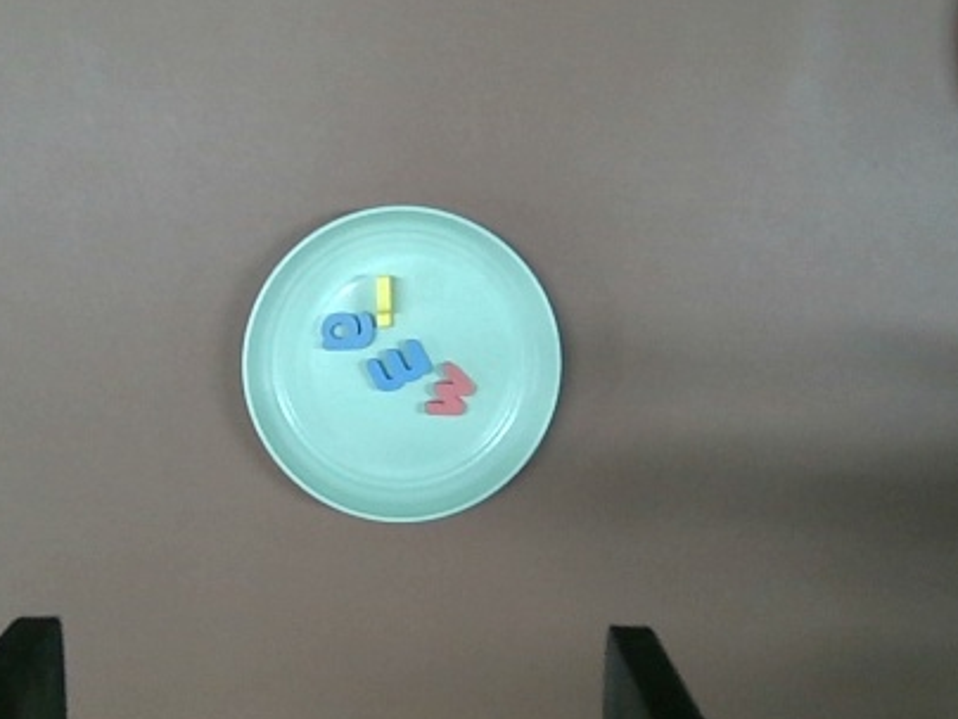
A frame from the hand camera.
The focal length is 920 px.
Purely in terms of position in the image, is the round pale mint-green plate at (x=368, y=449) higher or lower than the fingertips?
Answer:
Higher
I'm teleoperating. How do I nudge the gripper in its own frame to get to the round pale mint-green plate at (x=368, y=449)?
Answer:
Left 7 millimeters / down 58 millimeters / forward 432 millimeters
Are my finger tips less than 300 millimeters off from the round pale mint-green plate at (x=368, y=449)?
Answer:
No
